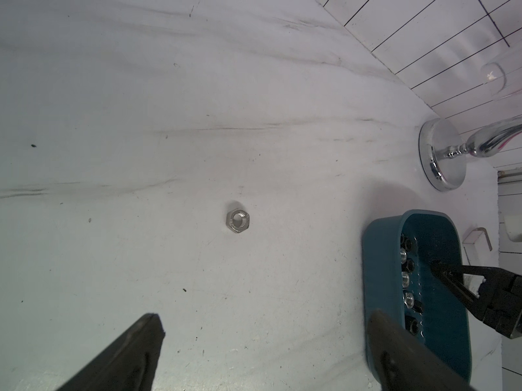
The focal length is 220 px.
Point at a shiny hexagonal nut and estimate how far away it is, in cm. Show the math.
Location: (237, 220)
Endpoints: (237, 209), (237, 232)
Size in the image = 232 - 209 = 23 px
Actual size ≈ 2.5 cm
Depth = focal length × actual size / size in the image = 220 × 2.5 / 23 = 23.9 cm
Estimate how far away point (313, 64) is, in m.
0.339
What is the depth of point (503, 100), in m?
0.435
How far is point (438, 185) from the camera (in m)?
0.448
